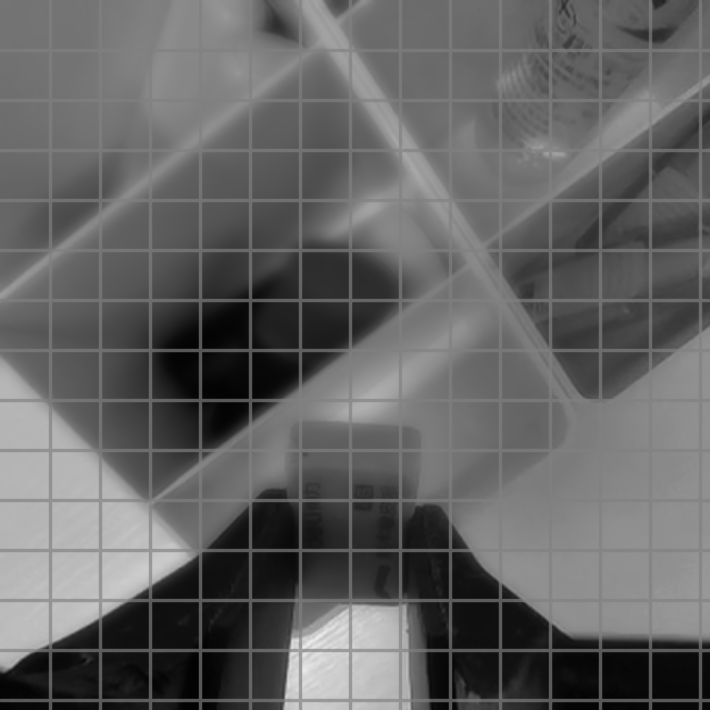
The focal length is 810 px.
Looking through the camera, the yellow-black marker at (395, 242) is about 19 centimetres away.
